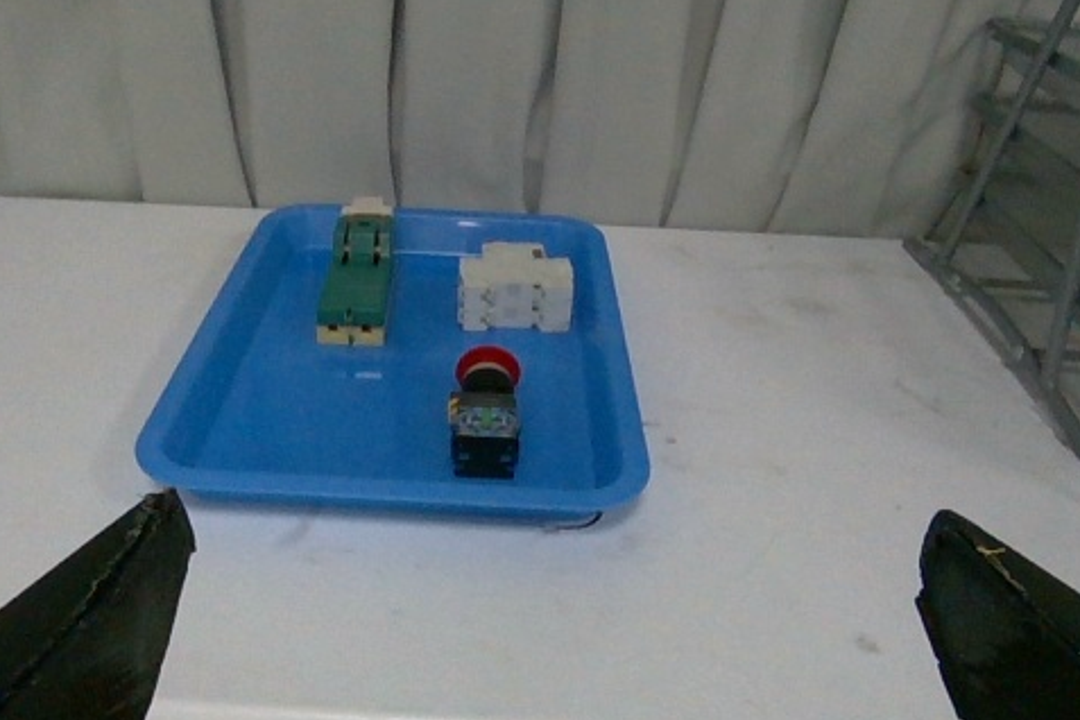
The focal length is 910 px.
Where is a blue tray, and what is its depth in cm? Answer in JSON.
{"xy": [256, 424], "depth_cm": 51.9}
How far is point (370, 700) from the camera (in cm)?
36.9
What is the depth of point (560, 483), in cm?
48.1
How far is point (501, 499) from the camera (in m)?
0.431
